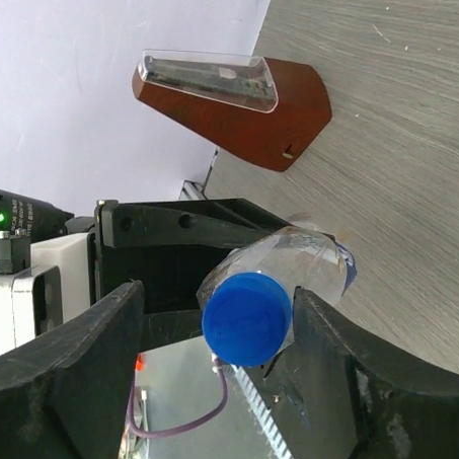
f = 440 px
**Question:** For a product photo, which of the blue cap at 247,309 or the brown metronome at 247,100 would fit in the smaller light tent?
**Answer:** The blue cap

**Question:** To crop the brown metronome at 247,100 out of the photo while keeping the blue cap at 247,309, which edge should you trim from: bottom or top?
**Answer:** Top

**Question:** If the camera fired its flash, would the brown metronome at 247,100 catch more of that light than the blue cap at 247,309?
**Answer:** No

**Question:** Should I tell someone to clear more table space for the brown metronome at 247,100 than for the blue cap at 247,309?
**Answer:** Yes

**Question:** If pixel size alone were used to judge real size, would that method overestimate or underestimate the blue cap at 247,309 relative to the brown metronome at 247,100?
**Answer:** Overestimate

